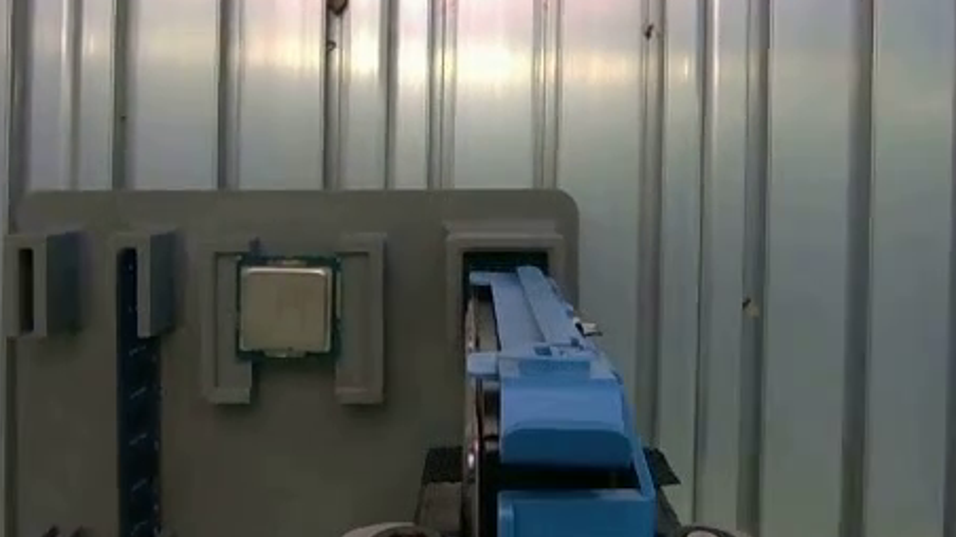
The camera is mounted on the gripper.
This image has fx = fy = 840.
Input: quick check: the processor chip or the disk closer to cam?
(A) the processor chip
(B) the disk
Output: B
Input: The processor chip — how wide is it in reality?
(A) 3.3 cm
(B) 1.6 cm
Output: A
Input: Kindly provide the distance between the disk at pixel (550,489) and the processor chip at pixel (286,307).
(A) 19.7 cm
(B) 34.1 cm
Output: A
